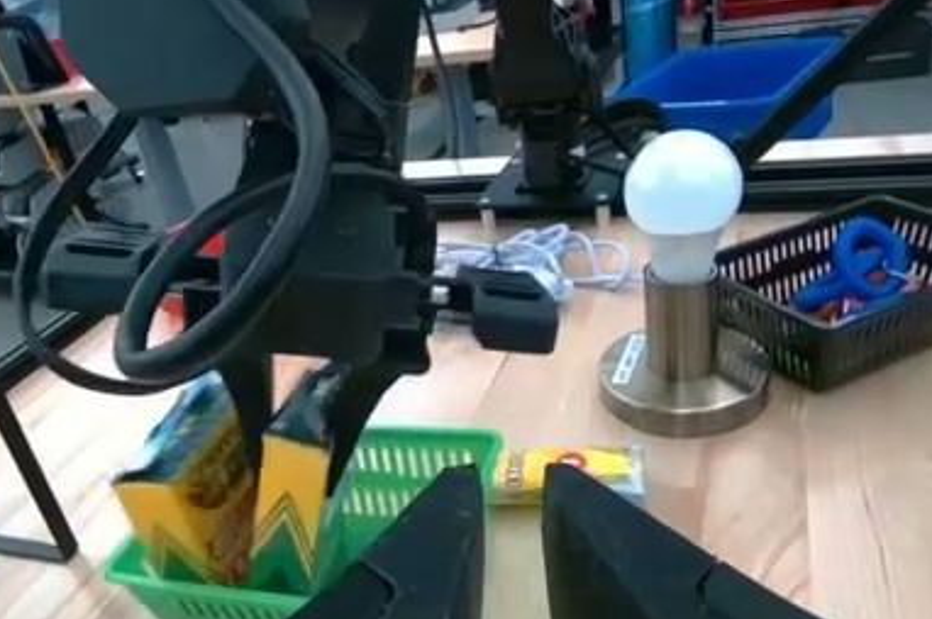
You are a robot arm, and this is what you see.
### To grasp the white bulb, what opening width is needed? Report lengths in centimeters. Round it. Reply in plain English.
Side to side, the width of the white bulb is about 5 centimeters.

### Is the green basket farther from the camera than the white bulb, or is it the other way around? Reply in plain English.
Seen from the camera, of the green basket and the white bulb the further one is the white bulb.

